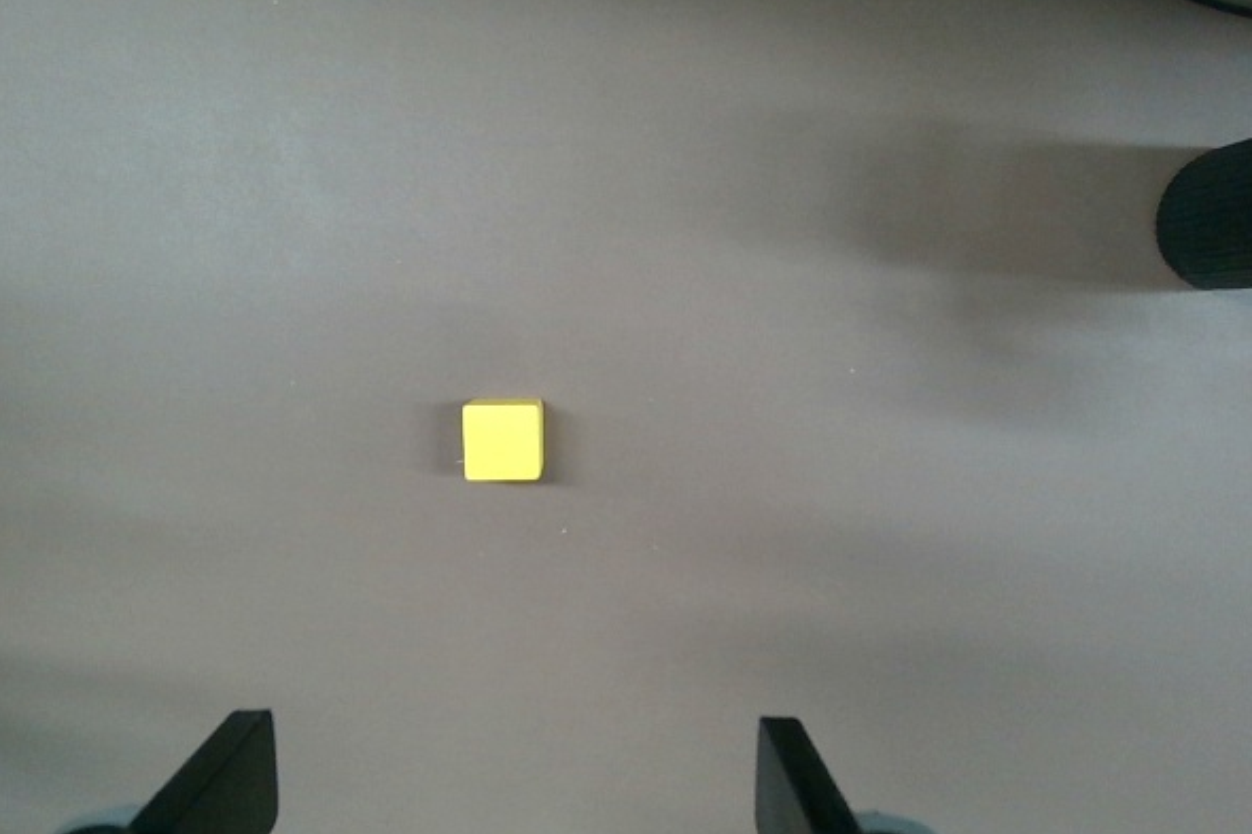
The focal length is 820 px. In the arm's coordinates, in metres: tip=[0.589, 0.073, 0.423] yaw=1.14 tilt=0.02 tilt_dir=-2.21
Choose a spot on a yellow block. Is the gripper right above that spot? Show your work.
Yellow block: pixel (503, 429)
Spot straight below the gripper: (569, 455)
Gap right in the picture ≈ -0.041 m
Gap up in the picture ≈ 0.024 m
Picture right, in the arm's axes = (cos(yaw), sin(yaw)) = (cos(1.14), sin(1.14)) = (0.418, 0.909)
Picture up, in the arm's axes = (-sin(yaw), cos(yaw)) = (-0.909, 0.418)
Move = gap right · picture right + gap up · picture up = -0.041 · (0.418, 0.909) + 0.024 · (-0.909, 0.418) = (-0.039, -0.027) m
Goal = tip + move = (0.589, 0.073) + (-0.039, -0.027) = (0.550, 0.046) m
Length of the move = √((-0.039)² + (-0.027)²) = 0.047 m
Lined up (within 0.02 m)? 0.047 ≥ 0.02, so no
